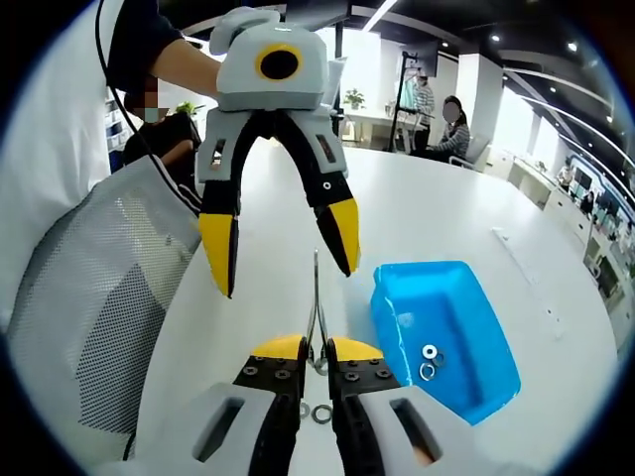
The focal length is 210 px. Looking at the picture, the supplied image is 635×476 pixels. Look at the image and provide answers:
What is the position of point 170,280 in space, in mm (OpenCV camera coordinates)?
(-205, 51, 232)

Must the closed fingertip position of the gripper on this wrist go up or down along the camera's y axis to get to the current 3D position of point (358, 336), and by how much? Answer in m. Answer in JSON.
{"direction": "down", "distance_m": 0.031}

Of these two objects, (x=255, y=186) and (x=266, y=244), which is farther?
(x=255, y=186)

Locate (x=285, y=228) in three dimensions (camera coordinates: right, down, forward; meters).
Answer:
(-0.052, -0.022, 0.315)

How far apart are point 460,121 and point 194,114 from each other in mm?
3997

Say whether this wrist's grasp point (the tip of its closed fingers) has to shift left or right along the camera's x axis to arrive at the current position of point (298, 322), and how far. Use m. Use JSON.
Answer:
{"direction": "left", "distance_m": 0.025}

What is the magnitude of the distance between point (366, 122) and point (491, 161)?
2439 mm

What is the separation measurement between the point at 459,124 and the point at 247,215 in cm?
217.4

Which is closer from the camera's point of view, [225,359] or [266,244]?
[225,359]

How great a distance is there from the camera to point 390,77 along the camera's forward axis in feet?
9.07

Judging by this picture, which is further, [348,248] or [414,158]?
[414,158]

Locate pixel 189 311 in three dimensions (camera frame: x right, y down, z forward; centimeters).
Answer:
(-14.6, 7.7, 19.3)

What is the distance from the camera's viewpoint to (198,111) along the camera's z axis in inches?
111.92

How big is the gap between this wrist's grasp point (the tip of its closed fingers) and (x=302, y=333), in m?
0.07

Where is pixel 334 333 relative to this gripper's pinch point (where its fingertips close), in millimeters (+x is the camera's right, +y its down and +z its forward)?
(11, 28, 67)

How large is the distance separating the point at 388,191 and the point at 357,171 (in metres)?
0.12

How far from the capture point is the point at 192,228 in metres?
0.29

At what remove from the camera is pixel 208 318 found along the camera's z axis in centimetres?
19.2

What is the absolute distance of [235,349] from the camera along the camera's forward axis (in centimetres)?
17.1

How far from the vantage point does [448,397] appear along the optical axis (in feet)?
0.43

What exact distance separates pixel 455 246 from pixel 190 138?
120.0 centimetres

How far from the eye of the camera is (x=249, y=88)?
0.10m

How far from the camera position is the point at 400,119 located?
1.72 meters

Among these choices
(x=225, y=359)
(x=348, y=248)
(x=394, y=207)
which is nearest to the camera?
(x=348, y=248)

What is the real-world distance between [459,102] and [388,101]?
2.07 metres

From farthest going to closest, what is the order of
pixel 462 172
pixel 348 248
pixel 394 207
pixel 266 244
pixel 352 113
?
pixel 352 113 > pixel 462 172 > pixel 394 207 > pixel 266 244 > pixel 348 248

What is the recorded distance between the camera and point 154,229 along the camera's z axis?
0.737 feet
